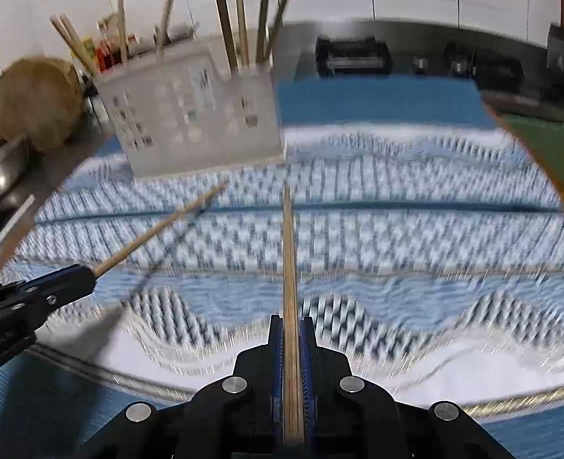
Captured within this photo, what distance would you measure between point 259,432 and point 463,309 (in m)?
0.167

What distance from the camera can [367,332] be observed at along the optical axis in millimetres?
175

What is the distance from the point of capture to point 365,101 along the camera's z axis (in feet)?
1.391

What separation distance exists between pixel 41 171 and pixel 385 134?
75.6 centimetres

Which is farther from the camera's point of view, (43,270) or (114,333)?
(43,270)

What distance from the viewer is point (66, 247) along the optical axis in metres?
0.292

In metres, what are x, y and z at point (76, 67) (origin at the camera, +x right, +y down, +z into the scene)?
(-0.640, -0.519, 0.707)

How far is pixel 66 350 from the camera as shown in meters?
0.191

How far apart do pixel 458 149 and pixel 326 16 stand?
89.0 centimetres

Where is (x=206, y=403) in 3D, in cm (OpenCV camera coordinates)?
(-1.9, 4.3, 6.6)

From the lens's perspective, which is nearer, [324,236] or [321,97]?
[324,236]

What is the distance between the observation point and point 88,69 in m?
0.255

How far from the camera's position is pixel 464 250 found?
20.6 centimetres

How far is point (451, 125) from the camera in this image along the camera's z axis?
35.5cm

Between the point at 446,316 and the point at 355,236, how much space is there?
0.308ft

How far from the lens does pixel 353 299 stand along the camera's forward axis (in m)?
0.194

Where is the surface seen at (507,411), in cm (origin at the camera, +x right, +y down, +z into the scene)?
(12.8, 10.1, 11.6)

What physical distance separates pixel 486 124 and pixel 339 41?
2.034ft

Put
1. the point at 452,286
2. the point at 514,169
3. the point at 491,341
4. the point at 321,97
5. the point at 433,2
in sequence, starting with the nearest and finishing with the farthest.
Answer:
the point at 491,341, the point at 452,286, the point at 514,169, the point at 321,97, the point at 433,2

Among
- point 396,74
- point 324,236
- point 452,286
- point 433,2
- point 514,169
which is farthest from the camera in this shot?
point 433,2

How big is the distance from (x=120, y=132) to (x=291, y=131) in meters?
0.213

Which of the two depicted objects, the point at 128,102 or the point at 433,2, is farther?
the point at 433,2

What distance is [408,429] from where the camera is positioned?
0.061 meters
